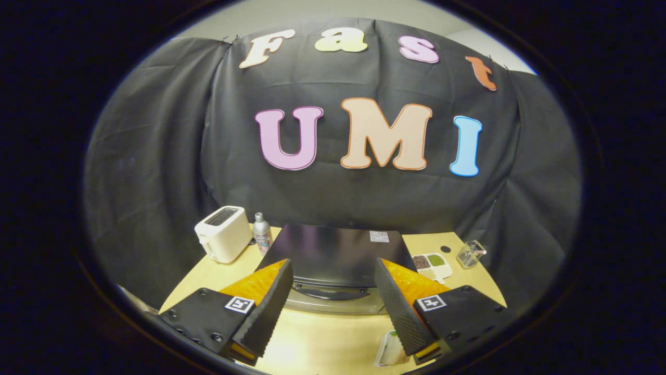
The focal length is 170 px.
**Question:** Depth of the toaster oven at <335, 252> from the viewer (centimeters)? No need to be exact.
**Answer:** around 36 cm

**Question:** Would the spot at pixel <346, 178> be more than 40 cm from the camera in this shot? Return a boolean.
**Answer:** true

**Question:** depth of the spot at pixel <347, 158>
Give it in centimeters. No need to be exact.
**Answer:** around 64 cm

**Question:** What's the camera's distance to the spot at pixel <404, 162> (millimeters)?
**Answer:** around 622 mm

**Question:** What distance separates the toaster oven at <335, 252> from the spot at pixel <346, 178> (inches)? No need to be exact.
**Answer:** around 15 in

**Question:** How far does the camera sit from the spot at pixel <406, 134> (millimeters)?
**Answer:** around 572 mm

